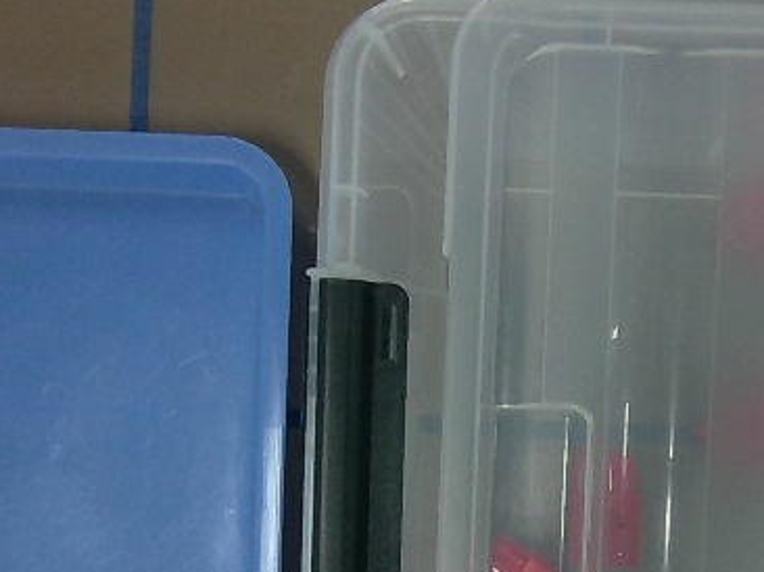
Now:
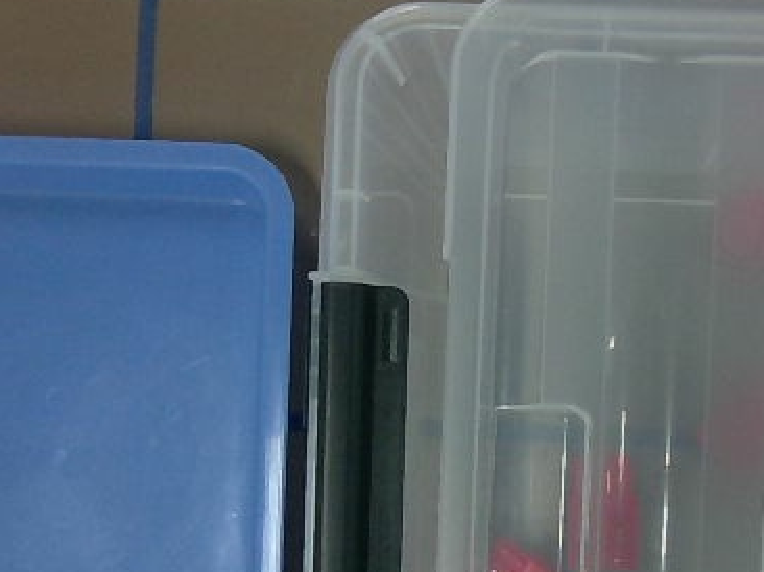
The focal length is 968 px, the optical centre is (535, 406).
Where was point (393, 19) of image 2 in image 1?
[393, 11]
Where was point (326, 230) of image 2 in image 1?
[325, 226]
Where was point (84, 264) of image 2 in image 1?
[80, 258]
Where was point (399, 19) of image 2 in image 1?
[399, 11]
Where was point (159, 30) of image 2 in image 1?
[155, 20]
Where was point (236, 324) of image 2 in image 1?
[234, 319]
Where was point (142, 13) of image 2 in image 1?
[138, 4]
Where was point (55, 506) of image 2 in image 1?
[52, 502]
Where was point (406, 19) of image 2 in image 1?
[405, 11]
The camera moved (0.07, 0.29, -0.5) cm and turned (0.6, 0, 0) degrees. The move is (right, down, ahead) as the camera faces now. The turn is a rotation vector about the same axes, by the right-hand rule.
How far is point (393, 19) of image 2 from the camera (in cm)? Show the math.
In image 1: (393, 11)
Lens distortion: small
Without the rotation = (393, 11) rotated by (-0.6, 0, 0) degrees = (394, 23)
Disparity in y = 23 - 19 = 4 px, too small to triangulate
Estimated depth: about 33.5 cm
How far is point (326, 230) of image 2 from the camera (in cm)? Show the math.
In image 1: (325, 226)
Lens distortion: small
Without the rotation = (325, 226) rotated by (-0.6, 0, 0) degrees = (325, 236)
Disparity in y = 236 - 230 = 6 px, too small to triangulate
Estimated depth: about 35.0 cm
